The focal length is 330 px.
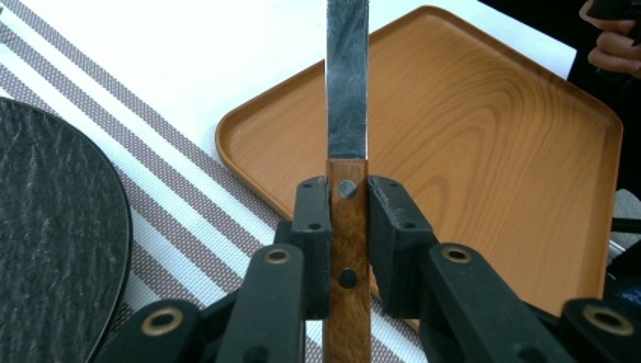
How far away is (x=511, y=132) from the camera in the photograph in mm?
323

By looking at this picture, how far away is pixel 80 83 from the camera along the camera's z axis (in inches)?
9.29

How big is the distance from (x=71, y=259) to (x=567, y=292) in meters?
0.301

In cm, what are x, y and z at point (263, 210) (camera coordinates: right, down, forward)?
(-3.6, 1.8, 20.7)

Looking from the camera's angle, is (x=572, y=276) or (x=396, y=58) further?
(x=396, y=58)

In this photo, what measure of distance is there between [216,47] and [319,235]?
10.92 inches

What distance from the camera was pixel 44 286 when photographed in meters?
0.145

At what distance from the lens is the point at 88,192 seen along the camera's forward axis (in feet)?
0.554

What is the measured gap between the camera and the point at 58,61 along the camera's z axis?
9.57 inches

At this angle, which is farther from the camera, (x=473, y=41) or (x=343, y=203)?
(x=473, y=41)

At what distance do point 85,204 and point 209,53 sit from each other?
17.7 cm

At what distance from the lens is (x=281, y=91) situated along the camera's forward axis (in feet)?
0.891

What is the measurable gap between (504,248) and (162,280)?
225mm

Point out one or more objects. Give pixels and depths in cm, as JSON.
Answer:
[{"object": "knife", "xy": [346, 114], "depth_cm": 9.8}, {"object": "tray", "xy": [483, 136], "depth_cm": 30.8}]

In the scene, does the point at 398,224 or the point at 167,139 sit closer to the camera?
the point at 398,224

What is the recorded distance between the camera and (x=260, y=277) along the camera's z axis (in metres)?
0.062

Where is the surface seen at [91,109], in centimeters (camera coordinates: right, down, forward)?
(-15.9, -5.0, 22.6)

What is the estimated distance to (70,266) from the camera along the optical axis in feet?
0.494
